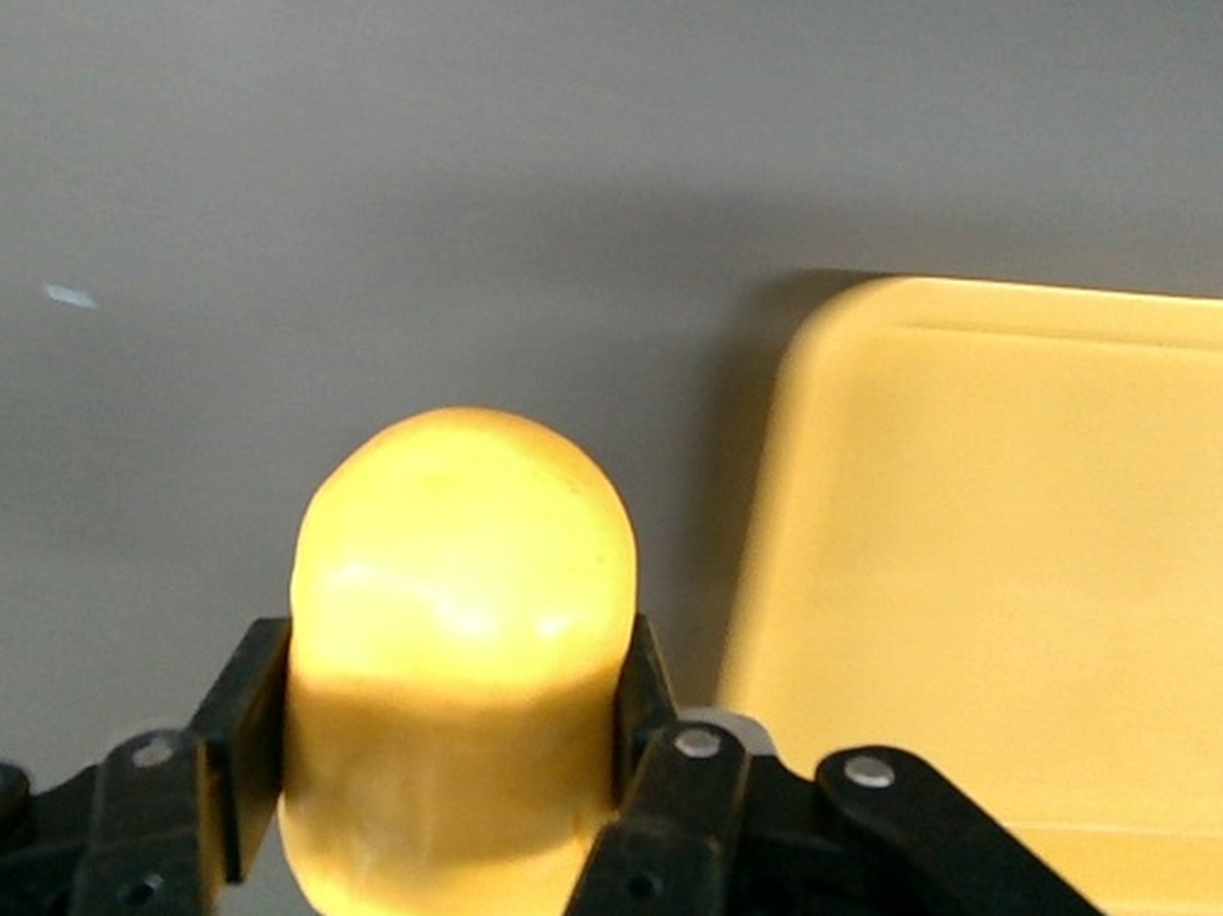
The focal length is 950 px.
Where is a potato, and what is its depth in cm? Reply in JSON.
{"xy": [464, 607], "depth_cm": 13.5}
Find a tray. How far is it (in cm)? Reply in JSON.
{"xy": [1041, 585], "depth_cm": 35.2}
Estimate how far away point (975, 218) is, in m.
0.314
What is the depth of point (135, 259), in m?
0.309
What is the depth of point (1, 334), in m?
0.315
